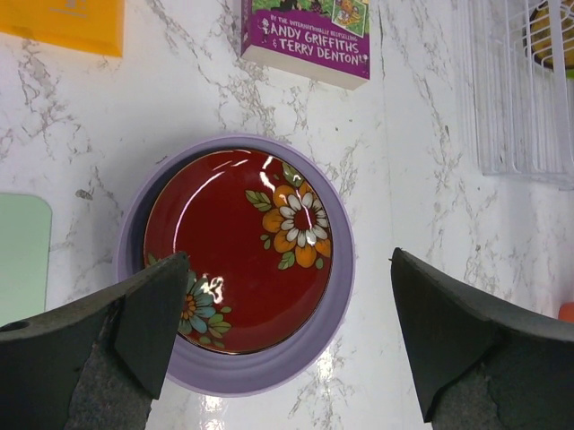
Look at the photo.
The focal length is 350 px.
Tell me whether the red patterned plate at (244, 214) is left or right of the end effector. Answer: left
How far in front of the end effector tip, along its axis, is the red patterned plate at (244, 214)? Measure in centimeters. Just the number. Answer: 10.2
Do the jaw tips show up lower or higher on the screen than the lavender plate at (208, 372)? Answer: higher
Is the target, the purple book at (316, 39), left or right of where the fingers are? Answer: right
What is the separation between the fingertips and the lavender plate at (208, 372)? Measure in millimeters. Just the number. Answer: 157
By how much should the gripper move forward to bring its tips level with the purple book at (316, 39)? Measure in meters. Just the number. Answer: 0.251
